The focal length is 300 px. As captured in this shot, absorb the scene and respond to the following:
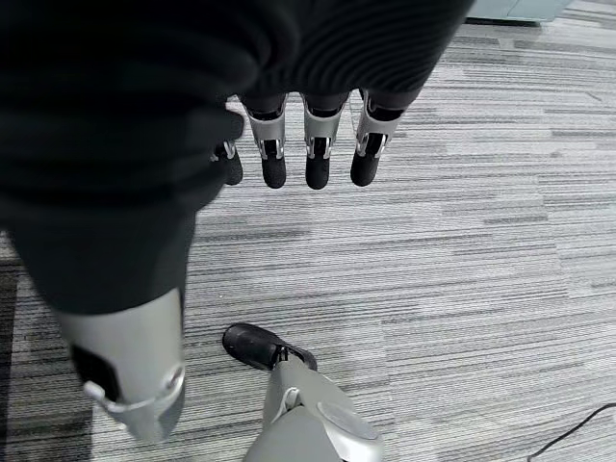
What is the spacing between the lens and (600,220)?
71.3cm

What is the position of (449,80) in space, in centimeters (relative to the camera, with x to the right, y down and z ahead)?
(39.5, -41.2, 75.3)

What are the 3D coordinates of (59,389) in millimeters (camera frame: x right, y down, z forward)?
(-393, 243, 514)

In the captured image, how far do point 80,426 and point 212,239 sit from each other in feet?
1.25

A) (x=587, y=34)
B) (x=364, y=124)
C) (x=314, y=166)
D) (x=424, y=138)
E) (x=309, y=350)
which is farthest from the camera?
(x=587, y=34)

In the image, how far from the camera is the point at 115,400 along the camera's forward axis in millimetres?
107

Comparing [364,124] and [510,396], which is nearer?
[364,124]

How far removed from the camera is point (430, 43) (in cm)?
7.4

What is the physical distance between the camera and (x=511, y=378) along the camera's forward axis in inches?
23.73

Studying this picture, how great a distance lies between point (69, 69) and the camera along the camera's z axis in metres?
0.04

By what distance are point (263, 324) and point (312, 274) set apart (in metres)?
0.14

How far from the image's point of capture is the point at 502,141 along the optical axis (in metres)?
0.73

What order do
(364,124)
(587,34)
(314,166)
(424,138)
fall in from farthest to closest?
(587,34)
(424,138)
(314,166)
(364,124)

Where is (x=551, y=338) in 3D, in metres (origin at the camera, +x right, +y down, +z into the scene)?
(0.545, 0.194, 0.631)

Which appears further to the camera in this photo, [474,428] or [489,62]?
[489,62]

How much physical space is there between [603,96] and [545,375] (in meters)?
0.79

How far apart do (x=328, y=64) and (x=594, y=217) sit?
965 millimetres

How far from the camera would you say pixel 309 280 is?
0.60 metres

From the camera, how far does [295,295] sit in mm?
590

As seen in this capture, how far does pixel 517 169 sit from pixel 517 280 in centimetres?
26.7

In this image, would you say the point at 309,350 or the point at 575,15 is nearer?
the point at 309,350

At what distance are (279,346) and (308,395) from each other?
0.898ft

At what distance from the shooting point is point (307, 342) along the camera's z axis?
573mm
